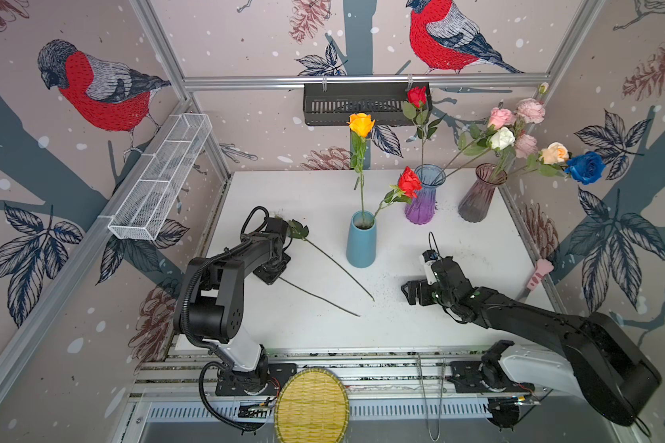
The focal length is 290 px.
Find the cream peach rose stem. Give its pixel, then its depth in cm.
(549, 160), 69.0 cm
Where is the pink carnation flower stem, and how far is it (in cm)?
(525, 145), 86.3 cm
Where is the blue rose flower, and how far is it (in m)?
(586, 168), 0.642 m
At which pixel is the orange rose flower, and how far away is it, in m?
(360, 124), 0.733 m
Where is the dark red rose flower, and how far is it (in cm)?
(415, 108), 87.0 cm
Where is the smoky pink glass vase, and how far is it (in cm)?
(474, 203), 101.4 cm
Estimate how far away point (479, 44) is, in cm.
90.6
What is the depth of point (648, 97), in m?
0.636
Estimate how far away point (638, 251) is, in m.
0.662
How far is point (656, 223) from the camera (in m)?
0.623
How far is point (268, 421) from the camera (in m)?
0.691
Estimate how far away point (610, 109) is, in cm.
73.6
